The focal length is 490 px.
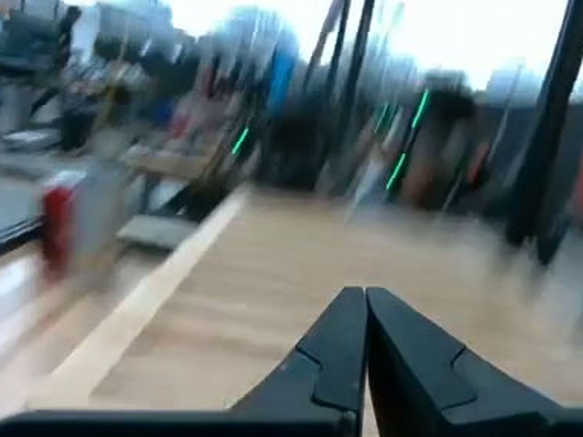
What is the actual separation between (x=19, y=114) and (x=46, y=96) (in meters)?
0.357

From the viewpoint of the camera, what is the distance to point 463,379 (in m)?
0.063

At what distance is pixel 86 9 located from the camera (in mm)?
4990

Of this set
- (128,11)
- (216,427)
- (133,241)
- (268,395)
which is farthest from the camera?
(128,11)

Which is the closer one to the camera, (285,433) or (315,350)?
(285,433)

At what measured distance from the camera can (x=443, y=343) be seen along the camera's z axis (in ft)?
0.245

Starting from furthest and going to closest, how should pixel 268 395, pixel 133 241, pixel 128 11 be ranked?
pixel 128 11 → pixel 133 241 → pixel 268 395

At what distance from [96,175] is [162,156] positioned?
4.073 feet

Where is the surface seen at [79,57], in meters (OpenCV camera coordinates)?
(-2.107, -1.612, 5.073)

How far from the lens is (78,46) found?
505.8 centimetres

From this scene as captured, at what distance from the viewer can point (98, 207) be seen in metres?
0.599

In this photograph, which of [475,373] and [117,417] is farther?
[475,373]

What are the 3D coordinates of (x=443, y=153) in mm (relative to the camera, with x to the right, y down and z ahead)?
(649, -278, 2065)

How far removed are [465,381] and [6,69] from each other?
6034 mm

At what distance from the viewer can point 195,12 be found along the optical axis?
4.680 m

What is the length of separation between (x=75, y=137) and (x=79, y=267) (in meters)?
5.087

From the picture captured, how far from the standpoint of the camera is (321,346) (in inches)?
2.94

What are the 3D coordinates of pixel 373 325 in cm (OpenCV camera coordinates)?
(1.5, 1.9, 8.7)

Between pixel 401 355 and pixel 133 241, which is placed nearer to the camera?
pixel 401 355

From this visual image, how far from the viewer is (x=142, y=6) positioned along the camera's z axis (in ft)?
15.754

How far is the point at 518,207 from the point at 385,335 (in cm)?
74.7

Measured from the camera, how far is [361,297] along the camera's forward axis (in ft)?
0.322
